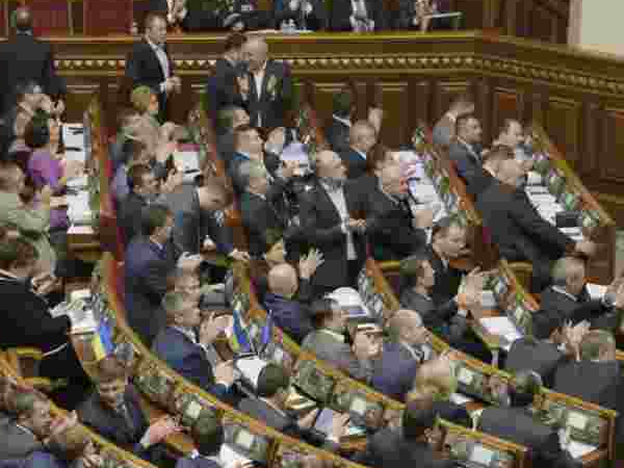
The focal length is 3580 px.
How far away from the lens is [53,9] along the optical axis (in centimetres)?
2733

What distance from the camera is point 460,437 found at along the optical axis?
1464 cm

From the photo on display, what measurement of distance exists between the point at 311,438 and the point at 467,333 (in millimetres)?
2551

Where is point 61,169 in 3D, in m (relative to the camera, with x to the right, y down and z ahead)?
(-1.45, -0.38, 20.82)

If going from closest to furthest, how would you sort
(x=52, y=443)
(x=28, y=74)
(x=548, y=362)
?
(x=52, y=443)
(x=548, y=362)
(x=28, y=74)

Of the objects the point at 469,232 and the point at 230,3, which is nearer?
the point at 469,232

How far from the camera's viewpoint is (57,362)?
16495mm

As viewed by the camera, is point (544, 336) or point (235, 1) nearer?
point (544, 336)

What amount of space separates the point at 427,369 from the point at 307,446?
1.03 metres

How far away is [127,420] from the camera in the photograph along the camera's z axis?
48.1 ft

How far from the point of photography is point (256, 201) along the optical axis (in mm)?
19545

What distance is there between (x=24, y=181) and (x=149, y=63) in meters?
4.34

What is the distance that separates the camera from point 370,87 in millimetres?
26123

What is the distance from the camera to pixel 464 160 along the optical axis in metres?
21.9

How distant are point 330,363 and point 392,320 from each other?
0.39 metres

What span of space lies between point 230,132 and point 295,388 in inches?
244

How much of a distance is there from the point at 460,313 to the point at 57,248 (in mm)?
2317

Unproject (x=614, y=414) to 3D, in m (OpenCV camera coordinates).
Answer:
(1.29, 0.77, 15.28)

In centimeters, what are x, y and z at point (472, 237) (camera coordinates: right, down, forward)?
(90, 2, 2012)

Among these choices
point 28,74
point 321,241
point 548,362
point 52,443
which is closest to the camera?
point 52,443

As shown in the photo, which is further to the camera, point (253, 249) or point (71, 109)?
point (71, 109)

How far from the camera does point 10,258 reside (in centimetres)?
1630

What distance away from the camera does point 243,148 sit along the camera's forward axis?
20.8 m
